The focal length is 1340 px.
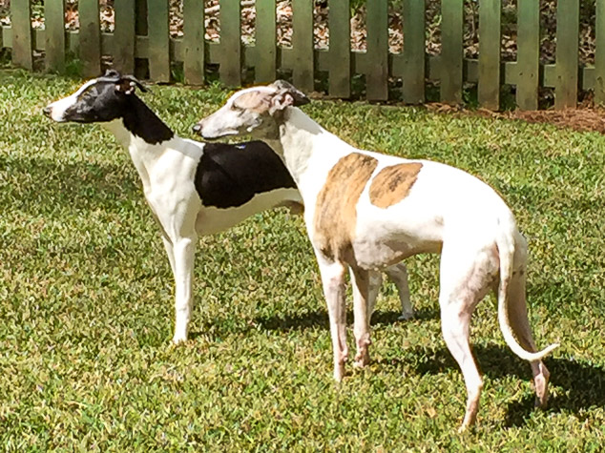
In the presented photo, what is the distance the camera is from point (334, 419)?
18.5 feet

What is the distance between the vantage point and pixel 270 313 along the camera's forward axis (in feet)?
23.8

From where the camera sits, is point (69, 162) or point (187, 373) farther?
point (69, 162)

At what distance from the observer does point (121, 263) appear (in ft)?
26.6

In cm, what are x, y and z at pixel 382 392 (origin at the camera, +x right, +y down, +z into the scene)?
(36, 74, 596)

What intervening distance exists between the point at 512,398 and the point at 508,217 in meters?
1.01

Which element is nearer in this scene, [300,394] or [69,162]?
[300,394]

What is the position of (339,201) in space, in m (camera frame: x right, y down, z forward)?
(0.16, -0.11, 5.84)

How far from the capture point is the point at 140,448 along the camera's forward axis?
5.37 metres

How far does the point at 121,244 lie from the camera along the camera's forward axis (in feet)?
27.9

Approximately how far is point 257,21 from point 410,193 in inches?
295

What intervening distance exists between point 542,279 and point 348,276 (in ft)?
3.72

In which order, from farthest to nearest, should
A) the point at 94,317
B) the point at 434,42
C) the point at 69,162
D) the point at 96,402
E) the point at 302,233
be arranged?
the point at 434,42 → the point at 69,162 → the point at 302,233 → the point at 94,317 → the point at 96,402

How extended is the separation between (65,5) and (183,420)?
8413 millimetres

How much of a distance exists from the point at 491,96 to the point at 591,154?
1.66 m

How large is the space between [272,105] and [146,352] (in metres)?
1.43

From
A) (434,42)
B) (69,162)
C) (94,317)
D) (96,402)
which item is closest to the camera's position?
(96,402)

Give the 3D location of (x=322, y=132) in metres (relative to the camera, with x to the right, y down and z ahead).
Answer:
(0.09, -0.43, 6.12)

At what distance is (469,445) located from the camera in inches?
210

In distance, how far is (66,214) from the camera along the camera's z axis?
30.3ft

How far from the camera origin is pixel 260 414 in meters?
5.69

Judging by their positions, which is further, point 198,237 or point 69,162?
point 69,162

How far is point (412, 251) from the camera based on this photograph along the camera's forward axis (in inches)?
220
